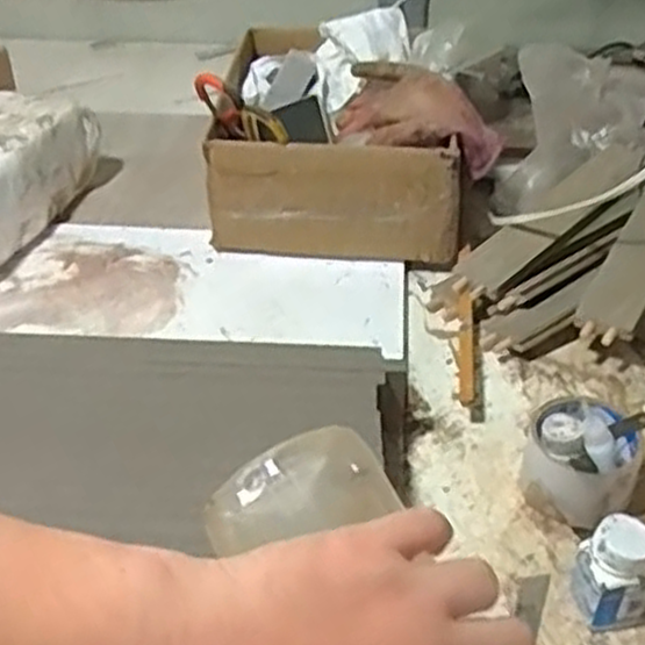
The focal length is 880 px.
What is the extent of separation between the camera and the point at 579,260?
86.1 centimetres

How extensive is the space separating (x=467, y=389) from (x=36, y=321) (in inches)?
16.15

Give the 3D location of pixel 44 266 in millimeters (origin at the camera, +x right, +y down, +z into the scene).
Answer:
(-288, -58, 919)

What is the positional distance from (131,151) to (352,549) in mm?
957

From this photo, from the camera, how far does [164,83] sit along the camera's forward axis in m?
1.290

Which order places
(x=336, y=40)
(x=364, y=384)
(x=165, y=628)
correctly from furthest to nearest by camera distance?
(x=336, y=40) → (x=364, y=384) → (x=165, y=628)

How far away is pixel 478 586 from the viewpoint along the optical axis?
29.7 centimetres

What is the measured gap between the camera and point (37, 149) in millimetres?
923

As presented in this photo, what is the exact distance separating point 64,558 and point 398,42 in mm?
825

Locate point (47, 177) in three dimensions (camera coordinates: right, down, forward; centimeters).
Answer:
(-29.5, -15.5, 95.2)

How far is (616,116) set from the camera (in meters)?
1.002

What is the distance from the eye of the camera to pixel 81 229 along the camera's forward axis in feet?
3.202

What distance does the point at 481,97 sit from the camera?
1120 millimetres

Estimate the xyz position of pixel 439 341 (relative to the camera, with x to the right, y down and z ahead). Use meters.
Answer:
(0.111, 0.018, 0.829)

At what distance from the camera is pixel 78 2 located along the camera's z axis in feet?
4.861

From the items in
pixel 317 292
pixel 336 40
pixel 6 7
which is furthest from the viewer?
pixel 6 7

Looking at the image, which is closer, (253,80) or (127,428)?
(127,428)

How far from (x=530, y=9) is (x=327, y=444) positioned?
1181 millimetres

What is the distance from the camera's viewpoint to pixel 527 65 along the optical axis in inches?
40.29

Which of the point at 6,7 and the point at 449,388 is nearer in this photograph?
the point at 449,388

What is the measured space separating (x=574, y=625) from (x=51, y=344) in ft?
1.452

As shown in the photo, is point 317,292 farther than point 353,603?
Yes

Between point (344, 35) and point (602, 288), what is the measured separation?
401mm
